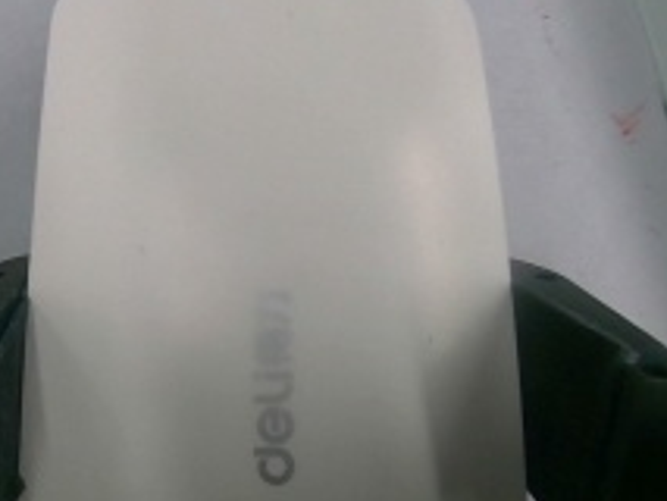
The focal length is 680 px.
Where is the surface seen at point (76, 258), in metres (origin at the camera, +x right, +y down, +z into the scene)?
(-0.031, 0.001, 0.078)

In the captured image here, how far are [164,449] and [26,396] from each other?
1.8 cm

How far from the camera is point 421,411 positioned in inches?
3.28

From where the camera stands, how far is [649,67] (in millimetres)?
176

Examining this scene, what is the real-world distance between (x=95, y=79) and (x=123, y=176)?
1.3cm

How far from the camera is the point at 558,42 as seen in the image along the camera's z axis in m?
0.17

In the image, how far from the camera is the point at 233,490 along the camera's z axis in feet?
0.25

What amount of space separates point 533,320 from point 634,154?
92 mm

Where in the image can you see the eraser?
[264,142]

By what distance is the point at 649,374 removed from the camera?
7.8 cm

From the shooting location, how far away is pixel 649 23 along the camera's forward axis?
178 millimetres

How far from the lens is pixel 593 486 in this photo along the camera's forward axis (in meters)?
0.08

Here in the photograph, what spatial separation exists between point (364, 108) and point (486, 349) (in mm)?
33

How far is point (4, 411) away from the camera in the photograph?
7.0cm

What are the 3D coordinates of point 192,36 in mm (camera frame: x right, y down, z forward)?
(-18, -27, 84)
